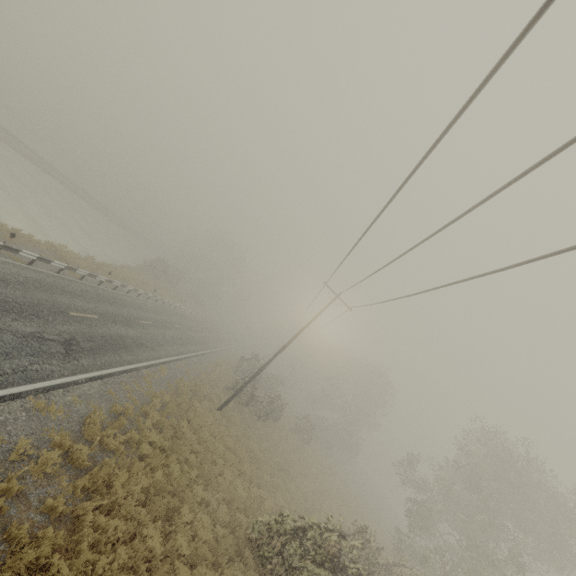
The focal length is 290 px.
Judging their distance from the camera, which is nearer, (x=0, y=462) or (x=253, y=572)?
(x=0, y=462)

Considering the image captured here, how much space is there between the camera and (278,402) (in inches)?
1183

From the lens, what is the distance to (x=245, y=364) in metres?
33.2

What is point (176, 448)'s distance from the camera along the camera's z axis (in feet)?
40.1

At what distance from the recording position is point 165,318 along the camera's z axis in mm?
28185

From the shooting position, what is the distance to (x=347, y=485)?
33348mm

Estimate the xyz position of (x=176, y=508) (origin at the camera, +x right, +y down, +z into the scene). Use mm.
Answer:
(-3778, 7460, 9863)

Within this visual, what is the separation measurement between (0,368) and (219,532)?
898 cm

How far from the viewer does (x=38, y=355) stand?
1030 cm

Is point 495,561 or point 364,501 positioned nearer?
point 495,561

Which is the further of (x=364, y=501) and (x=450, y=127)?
(x=364, y=501)

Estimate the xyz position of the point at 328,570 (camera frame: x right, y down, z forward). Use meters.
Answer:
(1.41, 9.74, 10.04)

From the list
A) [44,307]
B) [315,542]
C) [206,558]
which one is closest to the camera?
[206,558]

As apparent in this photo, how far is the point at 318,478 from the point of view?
1077 inches

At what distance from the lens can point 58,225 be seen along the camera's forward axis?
27.8 metres

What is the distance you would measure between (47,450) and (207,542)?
5.96 metres

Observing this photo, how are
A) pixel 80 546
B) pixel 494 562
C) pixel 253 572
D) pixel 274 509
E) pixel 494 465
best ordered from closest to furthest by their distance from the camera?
pixel 80 546
pixel 253 572
pixel 274 509
pixel 494 562
pixel 494 465

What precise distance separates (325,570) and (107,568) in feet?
22.0

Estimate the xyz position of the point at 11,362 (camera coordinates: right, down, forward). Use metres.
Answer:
(-8.58, 2.34, 9.11)

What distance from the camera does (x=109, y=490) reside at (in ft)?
28.4
